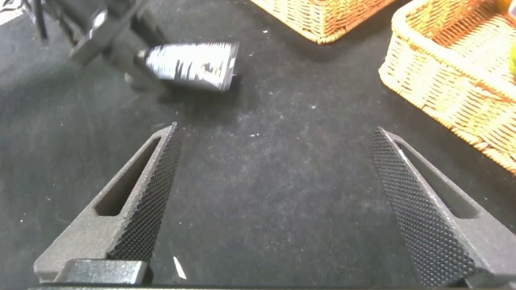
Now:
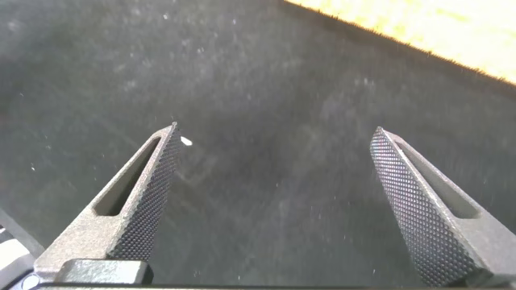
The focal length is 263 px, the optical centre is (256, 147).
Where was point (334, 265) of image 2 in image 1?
out of view
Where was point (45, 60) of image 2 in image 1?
[99, 91]
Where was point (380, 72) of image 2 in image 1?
out of view
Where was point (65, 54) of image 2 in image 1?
[118, 90]
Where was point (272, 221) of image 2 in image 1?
out of view
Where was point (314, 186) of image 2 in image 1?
out of view
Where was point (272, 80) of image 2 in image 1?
[336, 224]
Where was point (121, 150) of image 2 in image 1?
hidden
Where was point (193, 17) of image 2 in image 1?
[265, 84]
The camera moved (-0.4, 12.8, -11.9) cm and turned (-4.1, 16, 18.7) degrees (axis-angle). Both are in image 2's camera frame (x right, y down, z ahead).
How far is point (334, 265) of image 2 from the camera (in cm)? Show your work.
Same point in image 1: out of view, so can't triangulate
Estimated depth ~ 25.9 cm
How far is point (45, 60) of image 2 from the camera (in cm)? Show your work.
Same point in image 1: (99, 91)
Lens distortion: small
With the camera's turn undone = (99, 91) rotated by (4.1, -16, -18.7) degrees = (-44, 137)
Disparity in x = -44 - 45 = -89 px
Pixels from centre = -44 - 256 = -300 px
Depth = (focal length * move right - pixels from centre * move ahead) / disparity = (263 * (-0.4) - (-300) * (-11.9)) / (-89) = (-105.2 - 3570) / (-89) = -3675.2 / (-89) = 41.3 cm
